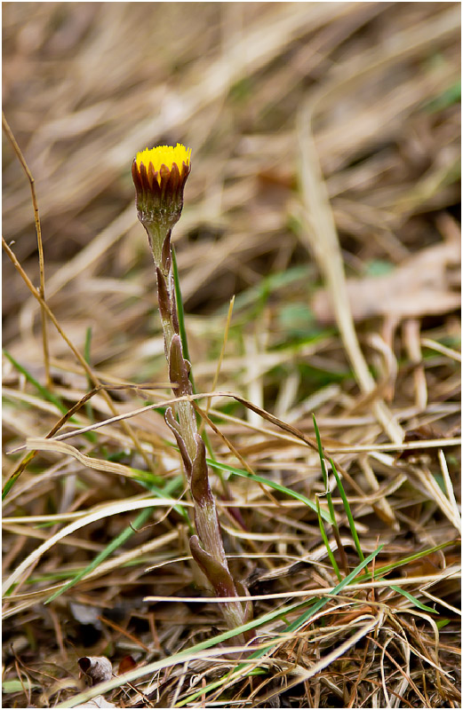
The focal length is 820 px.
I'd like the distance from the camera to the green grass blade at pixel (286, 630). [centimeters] 18.9 centimeters.
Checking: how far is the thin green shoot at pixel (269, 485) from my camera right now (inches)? 8.0 inches.
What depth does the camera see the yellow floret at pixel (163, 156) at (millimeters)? 173 millimeters.
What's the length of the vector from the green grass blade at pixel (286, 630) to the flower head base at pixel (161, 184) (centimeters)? 10.4 centimeters.
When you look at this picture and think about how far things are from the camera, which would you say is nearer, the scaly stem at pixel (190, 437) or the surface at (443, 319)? The scaly stem at pixel (190, 437).
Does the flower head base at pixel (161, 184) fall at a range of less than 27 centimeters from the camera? Yep.
